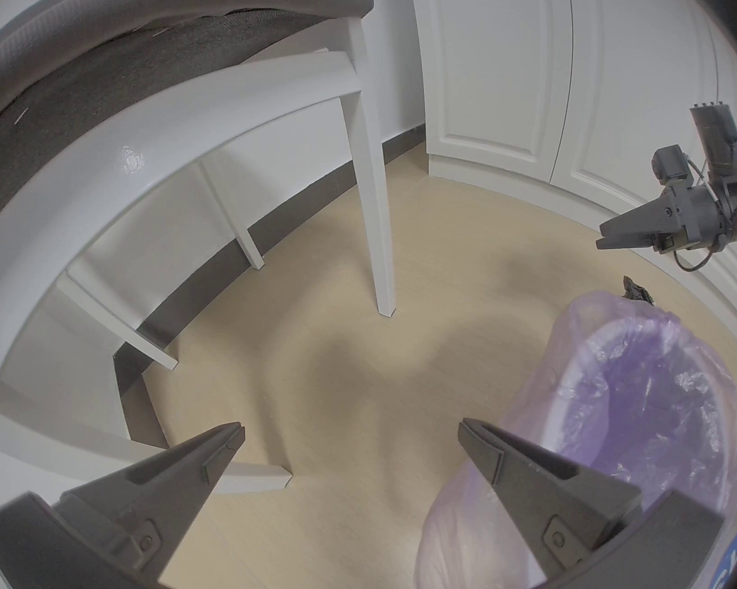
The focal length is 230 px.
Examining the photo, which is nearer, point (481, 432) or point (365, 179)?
point (481, 432)

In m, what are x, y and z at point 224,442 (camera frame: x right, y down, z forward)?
(-0.055, 0.058, 0.070)

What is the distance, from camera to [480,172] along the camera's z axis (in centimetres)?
67.4

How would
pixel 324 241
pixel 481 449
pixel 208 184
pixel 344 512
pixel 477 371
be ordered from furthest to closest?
pixel 324 241 > pixel 208 184 > pixel 477 371 > pixel 344 512 > pixel 481 449

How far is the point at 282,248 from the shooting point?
619mm

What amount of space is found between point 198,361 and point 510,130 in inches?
38.15

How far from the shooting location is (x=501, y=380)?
0.334m

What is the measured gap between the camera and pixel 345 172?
74.9cm

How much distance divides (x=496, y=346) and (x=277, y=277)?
491 mm

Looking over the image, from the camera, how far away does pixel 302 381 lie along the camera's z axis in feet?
1.214

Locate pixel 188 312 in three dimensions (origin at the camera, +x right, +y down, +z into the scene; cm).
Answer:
(-43.8, 3.8, 47.3)

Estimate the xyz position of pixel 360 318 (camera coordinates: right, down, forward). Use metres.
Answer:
(-0.014, 0.045, 0.441)

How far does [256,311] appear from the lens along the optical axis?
0.481 meters

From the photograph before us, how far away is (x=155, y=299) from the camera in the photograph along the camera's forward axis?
0.397 metres

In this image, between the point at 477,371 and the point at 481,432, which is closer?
the point at 481,432

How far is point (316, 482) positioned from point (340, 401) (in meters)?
0.128

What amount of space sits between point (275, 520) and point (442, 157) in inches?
39.33

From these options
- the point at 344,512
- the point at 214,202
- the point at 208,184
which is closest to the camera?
the point at 344,512

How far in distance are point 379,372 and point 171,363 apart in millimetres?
455

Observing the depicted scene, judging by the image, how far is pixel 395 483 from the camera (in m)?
0.258

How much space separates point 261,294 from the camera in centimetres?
51.3

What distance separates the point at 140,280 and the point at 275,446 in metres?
0.438

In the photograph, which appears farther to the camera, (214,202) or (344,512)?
(214,202)
